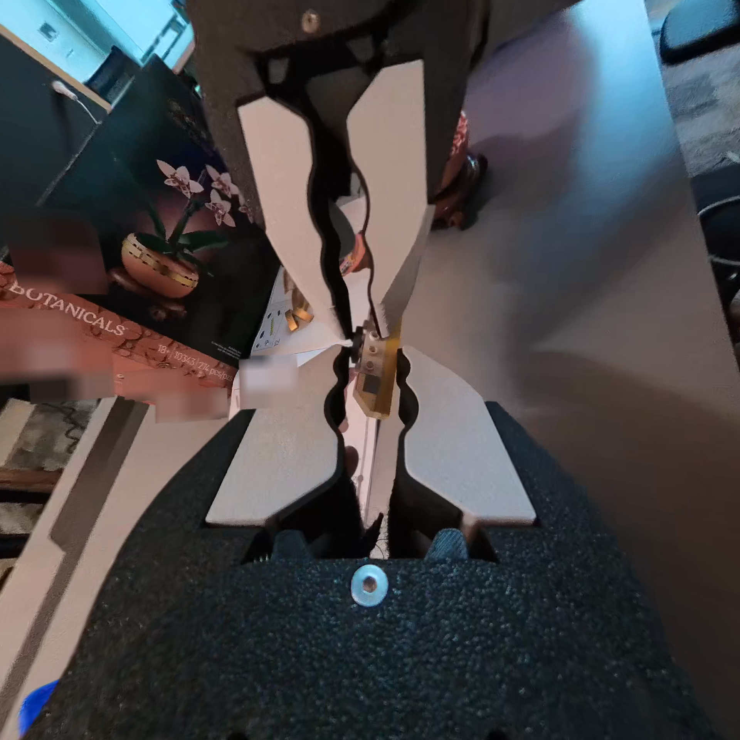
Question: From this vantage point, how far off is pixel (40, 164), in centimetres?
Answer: 31.2

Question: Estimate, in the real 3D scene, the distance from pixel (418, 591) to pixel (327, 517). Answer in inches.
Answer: 1.2

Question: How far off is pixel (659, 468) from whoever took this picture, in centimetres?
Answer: 13.9

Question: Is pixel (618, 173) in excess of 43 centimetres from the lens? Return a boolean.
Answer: False

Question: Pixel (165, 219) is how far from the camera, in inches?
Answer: 11.1

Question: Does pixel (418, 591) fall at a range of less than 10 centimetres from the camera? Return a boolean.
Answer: True

